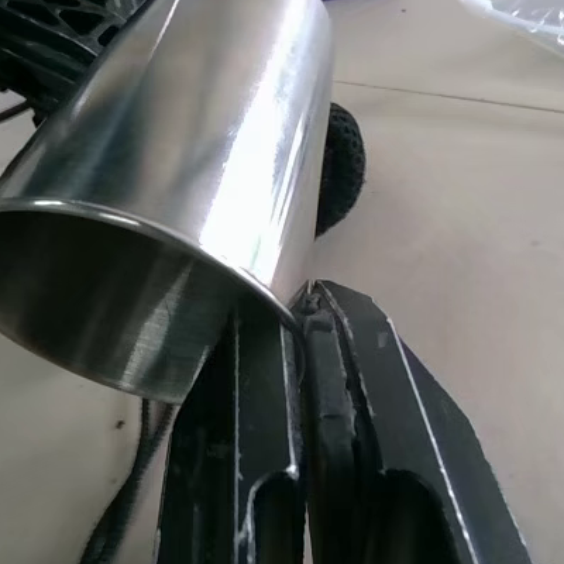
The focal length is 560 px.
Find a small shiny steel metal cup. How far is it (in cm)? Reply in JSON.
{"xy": [155, 205], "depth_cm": 7.1}
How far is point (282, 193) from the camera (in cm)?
8.3
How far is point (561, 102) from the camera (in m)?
0.228
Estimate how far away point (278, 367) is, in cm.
6.7
